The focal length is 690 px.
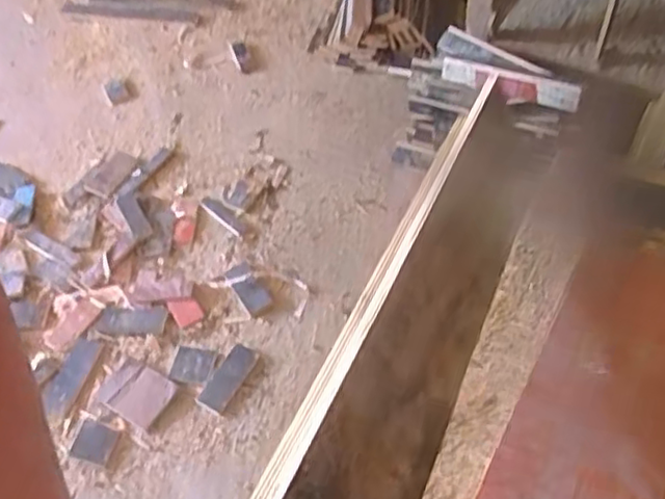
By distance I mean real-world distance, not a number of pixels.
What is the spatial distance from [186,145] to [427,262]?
4.786 feet

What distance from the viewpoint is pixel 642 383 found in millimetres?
703

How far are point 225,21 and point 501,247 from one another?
1740 millimetres

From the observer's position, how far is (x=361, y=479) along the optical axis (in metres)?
0.50

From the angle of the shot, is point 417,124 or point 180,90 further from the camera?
point 180,90

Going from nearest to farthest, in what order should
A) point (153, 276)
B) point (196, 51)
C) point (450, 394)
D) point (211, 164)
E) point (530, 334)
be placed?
point (450, 394) → point (530, 334) → point (153, 276) → point (211, 164) → point (196, 51)

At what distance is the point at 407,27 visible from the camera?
75.89 inches

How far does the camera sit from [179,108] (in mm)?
2064

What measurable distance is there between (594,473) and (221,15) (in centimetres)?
195.7

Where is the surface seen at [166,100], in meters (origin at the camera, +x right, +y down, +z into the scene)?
(-0.495, -0.445, 2.057)

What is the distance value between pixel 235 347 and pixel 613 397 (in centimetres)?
97.5

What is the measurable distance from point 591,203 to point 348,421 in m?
0.54

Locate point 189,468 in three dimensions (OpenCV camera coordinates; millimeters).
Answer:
(-288, 441, 1389)

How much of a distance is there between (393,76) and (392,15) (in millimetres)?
168

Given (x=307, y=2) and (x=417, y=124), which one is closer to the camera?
(x=417, y=124)

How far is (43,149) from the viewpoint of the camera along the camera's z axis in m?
2.01

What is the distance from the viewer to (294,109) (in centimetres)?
200.6

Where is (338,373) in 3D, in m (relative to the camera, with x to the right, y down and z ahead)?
(0.004, 0.090, 0.503)

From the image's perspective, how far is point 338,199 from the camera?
5.819 ft

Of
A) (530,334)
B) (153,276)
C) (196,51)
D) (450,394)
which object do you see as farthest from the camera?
(196,51)

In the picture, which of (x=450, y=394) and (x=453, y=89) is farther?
(x=453, y=89)

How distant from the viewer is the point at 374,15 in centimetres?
200.3

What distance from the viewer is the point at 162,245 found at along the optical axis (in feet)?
5.66
